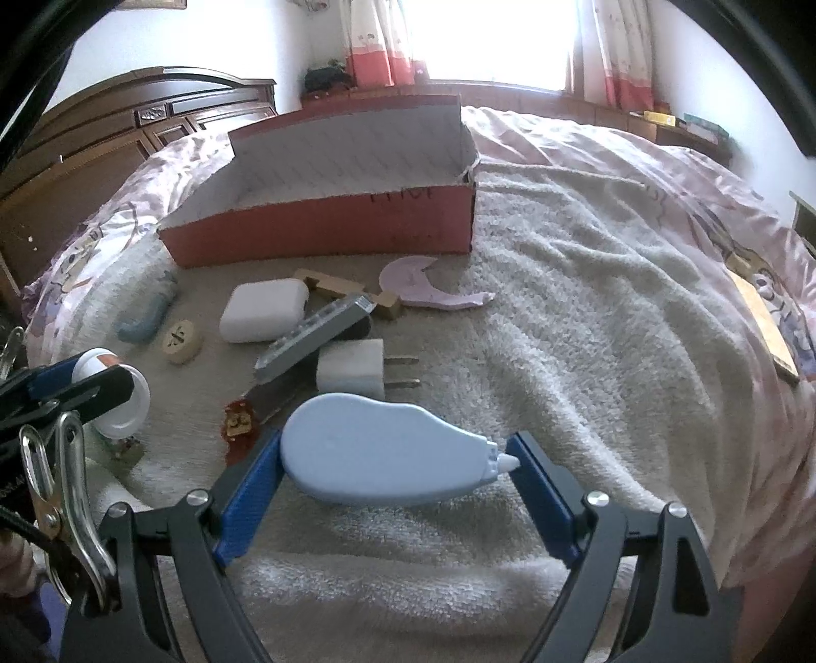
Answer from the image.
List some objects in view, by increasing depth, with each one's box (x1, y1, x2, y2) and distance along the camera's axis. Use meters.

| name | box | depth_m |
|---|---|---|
| white power adapter | [280, 393, 520, 506] | 0.101 |
| white power adapter | [316, 339, 419, 399] | 0.131 |
| gray plastic bar | [254, 294, 375, 384] | 0.133 |
| small wooden block | [293, 269, 402, 320] | 0.168 |
| beige round button | [162, 320, 202, 364] | 0.172 |
| blue-gray plastic object | [117, 271, 177, 344] | 0.186 |
| red cardboard box | [159, 95, 477, 268] | 0.302 |

